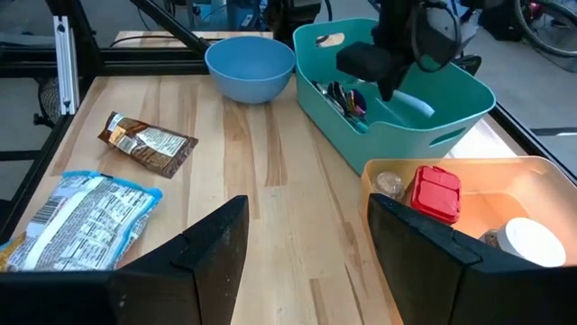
Tell me the distance from the viewpoint to the red-lidded jar near (435, 195).
roughly 29.9 cm
how far till the fingertips are even with the brown packet near (144, 140)
roughly 30.3 cm
From fingertips to the blue-and-white snack bag near (81, 221), what's the distance?
roughly 27.1 cm
To center the gripper on the red-lidded jar near (435, 195), go left or right?
right
How big is the sideways gap from the hand to the brown packet near (144, 140), and which way?
left: 21.4 cm
